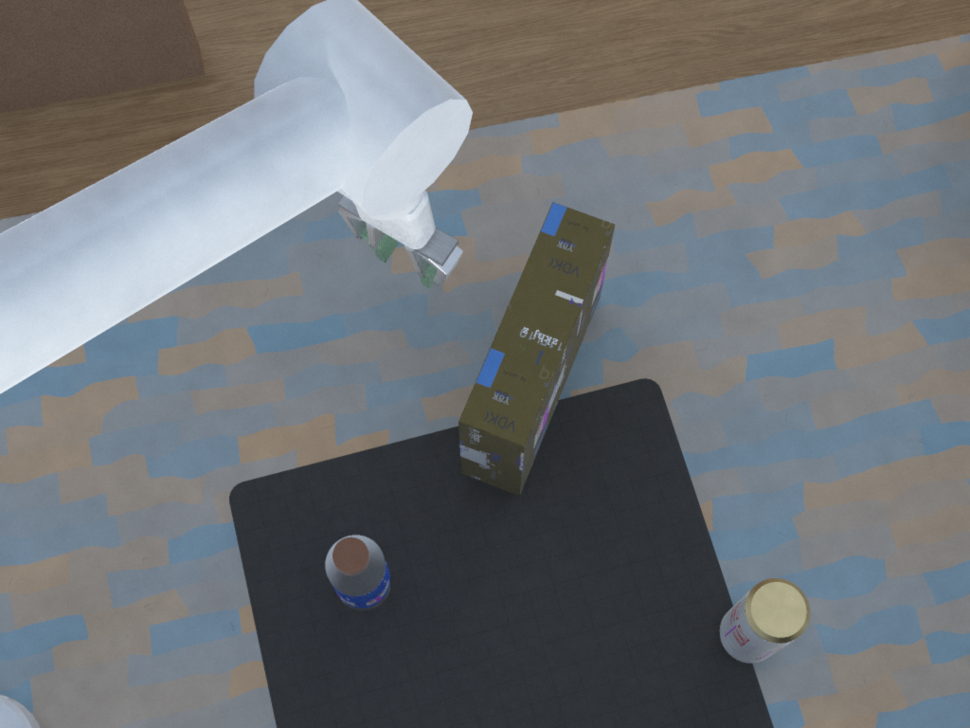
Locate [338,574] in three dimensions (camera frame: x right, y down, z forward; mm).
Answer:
(-123, 177, 1117)

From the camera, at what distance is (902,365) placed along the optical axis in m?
1.293

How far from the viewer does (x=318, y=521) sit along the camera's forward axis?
4.066ft

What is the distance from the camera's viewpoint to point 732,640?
115.3 cm

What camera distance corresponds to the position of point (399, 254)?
1.334 m

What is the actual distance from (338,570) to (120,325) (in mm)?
375

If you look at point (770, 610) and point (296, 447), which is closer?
point (770, 610)

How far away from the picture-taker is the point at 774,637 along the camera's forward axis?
42.15 inches

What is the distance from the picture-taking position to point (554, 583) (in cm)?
122.0

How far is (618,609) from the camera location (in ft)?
3.975

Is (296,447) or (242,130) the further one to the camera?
(296,447)

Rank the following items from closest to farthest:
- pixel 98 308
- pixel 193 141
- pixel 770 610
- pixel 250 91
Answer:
pixel 98 308 < pixel 193 141 < pixel 770 610 < pixel 250 91

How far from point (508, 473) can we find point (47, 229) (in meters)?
0.591

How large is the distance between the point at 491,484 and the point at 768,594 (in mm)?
290

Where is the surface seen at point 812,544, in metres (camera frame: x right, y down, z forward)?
(0.304, 0.168, 1.233)

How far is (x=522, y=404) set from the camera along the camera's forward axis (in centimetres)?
110.4

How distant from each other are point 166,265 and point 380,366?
594 mm
